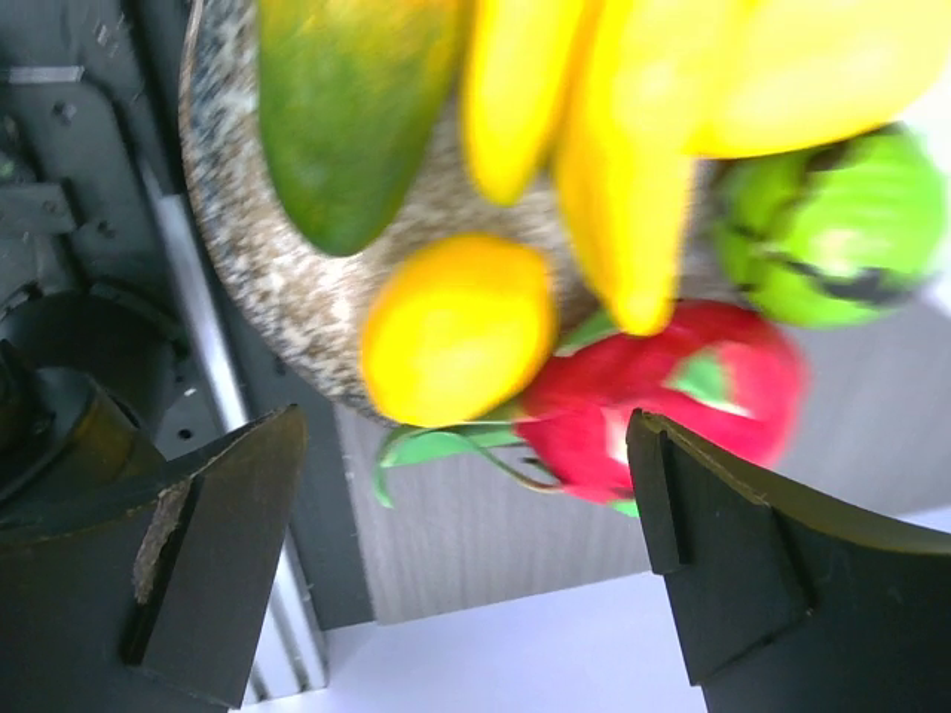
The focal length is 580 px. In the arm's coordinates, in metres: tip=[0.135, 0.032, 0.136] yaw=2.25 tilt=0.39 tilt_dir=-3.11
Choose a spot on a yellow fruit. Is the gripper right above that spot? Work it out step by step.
Yellow fruit: at (461, 327)
Going straight down, the gripper lands at: (429, 320)
Gap right in the picture ≈ 0.010 m
Gap up in the picture ≈ -0.003 m
Picture right, in the arm's axes = (cos(yaw), sin(yaw)) = (cos(2.25), sin(2.25)) = (-0.628, 0.778)
Picture up, in the arm's axes = (-sin(yaw), cos(yaw)) = (-0.778, -0.628)
Move = gap right × picture right + gap up × picture up = 0.010 × (-0.628, 0.778) + (-0.003) × (-0.778, -0.628) = (-0.004, 0.010) m
Target = tip + move = (0.135, 0.032) + (-0.004, 0.010) = (0.131, 0.042) m
Distance to move = √((-0.004)² + 0.010²) = 0.011 m
Lined up (within 0.02 m)? 0.011 < 0.02, so yes
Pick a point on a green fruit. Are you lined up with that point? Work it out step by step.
Green fruit: at (354, 73)
Going straight down, the gripper lands at: (429, 320)
Gap right in the picture ≈ -0.017 m
Gap up in the picture ≈ 0.076 m
Picture right, in the arm's axes = (cos(yaw), sin(yaw)) = (cos(2.25), sin(2.25)) = (-0.628, 0.778)
Picture up, in the arm's axes = (-sin(yaw), cos(yaw)) = (-0.778, -0.628)
Move = gap right × picture right + gap up × picture up = -0.017 × (-0.628, 0.778) + 0.076 × (-0.778, -0.628) = (-0.048, -0.061) m
Target = tip + move = (0.135, 0.032) + (-0.048, -0.061) = (0.087, -0.029) m
Distance to move = √((-0.048)² + (-0.061)²) = 0.078 m
Lined up (within 0.02 m)? 0.078 ≥ 0.02, so no
